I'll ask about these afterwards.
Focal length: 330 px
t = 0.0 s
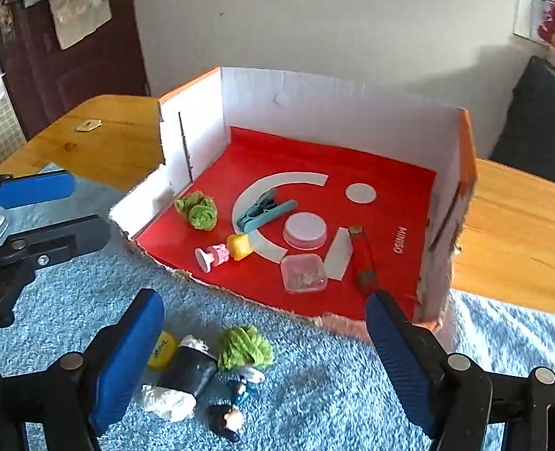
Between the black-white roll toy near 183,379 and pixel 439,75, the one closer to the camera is the black-white roll toy near 183,379.
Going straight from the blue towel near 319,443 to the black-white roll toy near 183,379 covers 9.9 cm.
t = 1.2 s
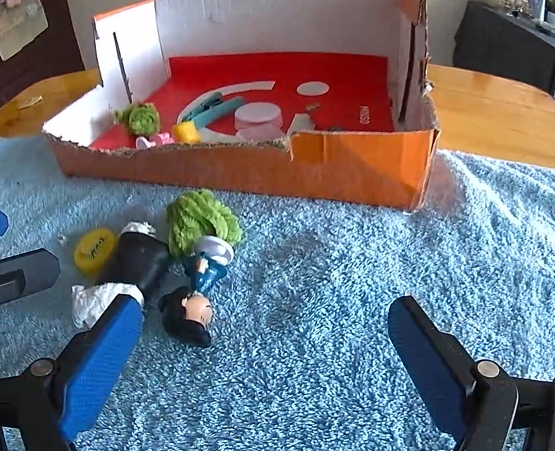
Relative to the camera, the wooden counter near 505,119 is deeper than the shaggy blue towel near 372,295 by 13.0 cm.
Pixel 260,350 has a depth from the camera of 13.3 cm.
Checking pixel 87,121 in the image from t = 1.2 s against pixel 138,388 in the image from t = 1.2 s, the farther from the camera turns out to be pixel 87,121 in the image from t = 1.2 s.
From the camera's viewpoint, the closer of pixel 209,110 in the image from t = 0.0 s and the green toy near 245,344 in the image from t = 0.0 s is the green toy near 245,344 in the image from t = 0.0 s.
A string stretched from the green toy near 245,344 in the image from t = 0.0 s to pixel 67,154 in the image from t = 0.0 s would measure 43.6 cm.
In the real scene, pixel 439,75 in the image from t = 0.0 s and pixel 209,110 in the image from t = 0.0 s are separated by 110.0 cm, point to point.
